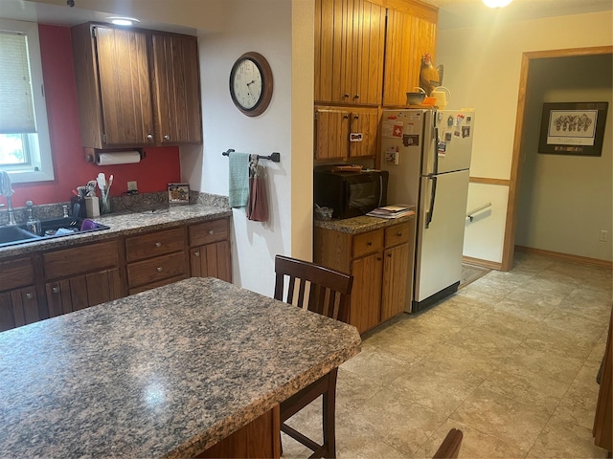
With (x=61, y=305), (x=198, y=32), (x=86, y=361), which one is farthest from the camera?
(x=198, y=32)

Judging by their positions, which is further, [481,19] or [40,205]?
[481,19]

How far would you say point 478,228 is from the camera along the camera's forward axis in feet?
16.3

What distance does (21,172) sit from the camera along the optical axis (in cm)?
298

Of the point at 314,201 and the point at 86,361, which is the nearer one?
the point at 86,361

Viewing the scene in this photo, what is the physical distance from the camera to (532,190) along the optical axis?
17.9ft

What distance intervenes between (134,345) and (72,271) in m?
1.60

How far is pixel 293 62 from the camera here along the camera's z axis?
9.10ft

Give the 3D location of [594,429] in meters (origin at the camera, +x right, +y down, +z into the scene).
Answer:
(1.39, 0.97, 2.18)

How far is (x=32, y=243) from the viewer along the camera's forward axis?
2484 millimetres

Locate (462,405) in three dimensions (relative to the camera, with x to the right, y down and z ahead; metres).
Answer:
(0.87, 0.99, 2.52)

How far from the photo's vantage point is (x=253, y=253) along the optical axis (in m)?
3.31

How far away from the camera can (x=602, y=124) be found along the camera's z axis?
4859mm

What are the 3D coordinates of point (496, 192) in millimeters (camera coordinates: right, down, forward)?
(2020, -392, 4793)

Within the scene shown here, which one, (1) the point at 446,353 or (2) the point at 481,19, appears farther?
(2) the point at 481,19

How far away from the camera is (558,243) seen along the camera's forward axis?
17.6ft

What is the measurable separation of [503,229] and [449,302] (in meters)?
1.32

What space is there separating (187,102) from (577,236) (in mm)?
4527

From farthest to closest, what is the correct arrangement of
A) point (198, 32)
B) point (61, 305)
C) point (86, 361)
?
point (198, 32) > point (61, 305) > point (86, 361)

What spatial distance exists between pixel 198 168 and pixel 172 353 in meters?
2.57

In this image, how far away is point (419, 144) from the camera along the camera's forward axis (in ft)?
11.2

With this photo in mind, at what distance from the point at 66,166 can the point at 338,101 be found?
1.97 m

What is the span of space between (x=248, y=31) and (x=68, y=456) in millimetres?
2745
